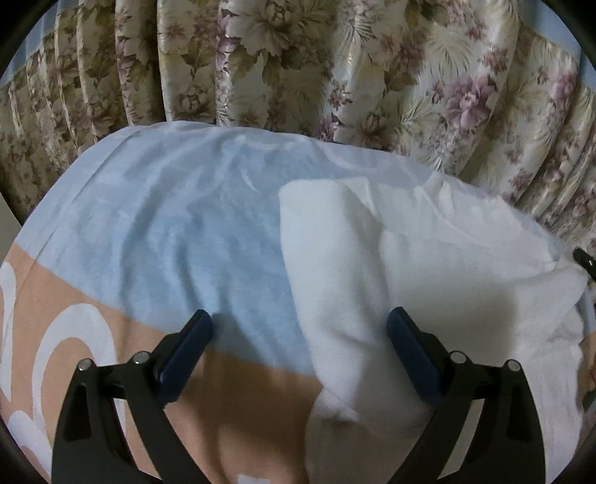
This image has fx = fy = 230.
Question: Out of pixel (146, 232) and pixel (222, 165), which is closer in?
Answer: pixel (146, 232)

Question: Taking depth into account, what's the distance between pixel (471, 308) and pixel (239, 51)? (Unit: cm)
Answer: 44.6 centimeters

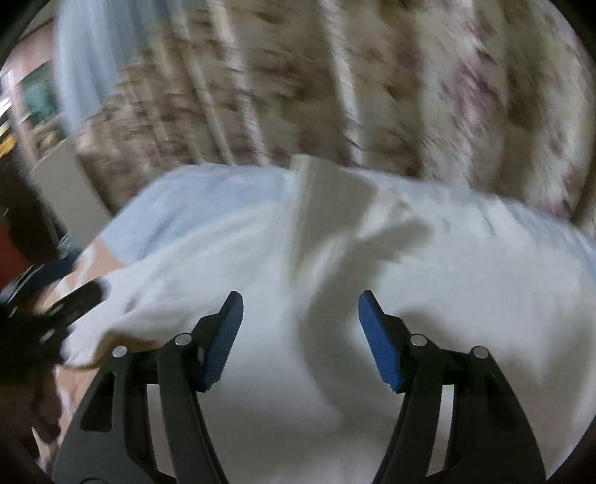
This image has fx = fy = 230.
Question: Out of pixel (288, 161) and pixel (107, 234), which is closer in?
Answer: pixel (107, 234)

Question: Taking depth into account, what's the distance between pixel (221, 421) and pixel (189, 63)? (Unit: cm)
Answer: 71.7 centimeters

